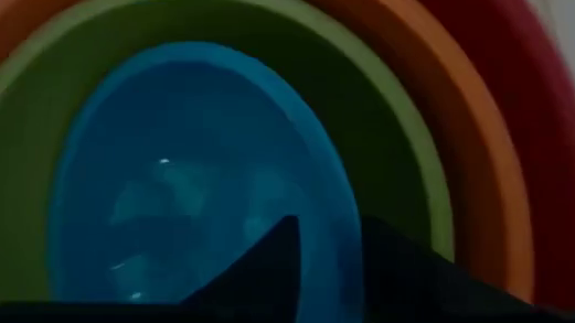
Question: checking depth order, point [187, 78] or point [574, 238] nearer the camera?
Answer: point [574, 238]

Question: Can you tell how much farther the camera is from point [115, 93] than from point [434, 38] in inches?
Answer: 1.2

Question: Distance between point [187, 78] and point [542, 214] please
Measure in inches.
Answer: 5.2

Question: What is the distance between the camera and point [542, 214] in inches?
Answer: 4.2

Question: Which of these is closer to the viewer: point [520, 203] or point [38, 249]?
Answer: point [520, 203]

